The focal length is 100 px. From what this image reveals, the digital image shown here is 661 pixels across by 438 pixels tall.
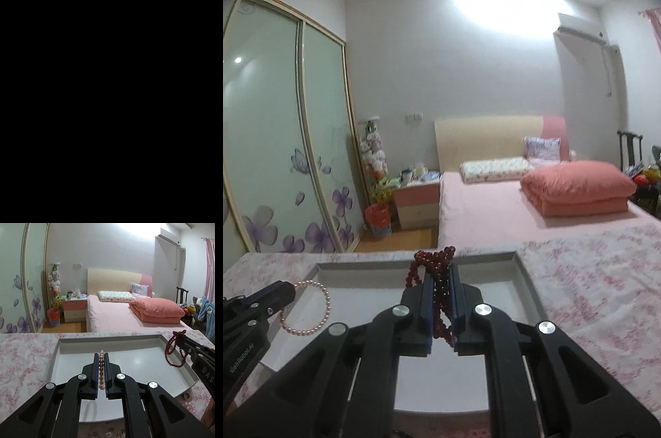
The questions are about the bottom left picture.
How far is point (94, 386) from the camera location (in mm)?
71

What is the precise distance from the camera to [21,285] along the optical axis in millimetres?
920

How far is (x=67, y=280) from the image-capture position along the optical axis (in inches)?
72.12

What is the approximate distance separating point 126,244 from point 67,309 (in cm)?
188.7

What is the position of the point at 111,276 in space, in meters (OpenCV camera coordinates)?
(0.088, -1.102, 1.919)

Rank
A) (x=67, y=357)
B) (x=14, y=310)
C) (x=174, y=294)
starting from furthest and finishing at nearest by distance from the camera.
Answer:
(x=174, y=294) > (x=14, y=310) > (x=67, y=357)

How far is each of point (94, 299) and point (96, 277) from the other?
494 millimetres

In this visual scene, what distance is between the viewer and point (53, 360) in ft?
0.67

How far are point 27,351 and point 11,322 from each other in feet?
3.33

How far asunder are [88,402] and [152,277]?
269.1 cm

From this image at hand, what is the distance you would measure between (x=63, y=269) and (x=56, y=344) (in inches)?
81.18

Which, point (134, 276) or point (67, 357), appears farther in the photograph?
point (134, 276)

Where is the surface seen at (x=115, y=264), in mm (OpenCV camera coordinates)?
(192, -1371, 1865)

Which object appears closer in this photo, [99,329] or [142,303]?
[99,329]

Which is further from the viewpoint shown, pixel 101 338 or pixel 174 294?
pixel 174 294

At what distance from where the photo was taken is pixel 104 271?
6.090 feet

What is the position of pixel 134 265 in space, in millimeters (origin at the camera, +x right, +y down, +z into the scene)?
(627, -1438, 1934)

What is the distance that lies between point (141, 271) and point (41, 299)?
219.7 cm

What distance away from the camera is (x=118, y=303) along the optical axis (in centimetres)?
170.6

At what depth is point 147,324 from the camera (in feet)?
3.83

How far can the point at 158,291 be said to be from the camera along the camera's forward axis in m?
2.34

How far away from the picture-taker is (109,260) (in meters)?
1.79

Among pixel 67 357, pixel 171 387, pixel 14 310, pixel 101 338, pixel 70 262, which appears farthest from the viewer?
pixel 70 262
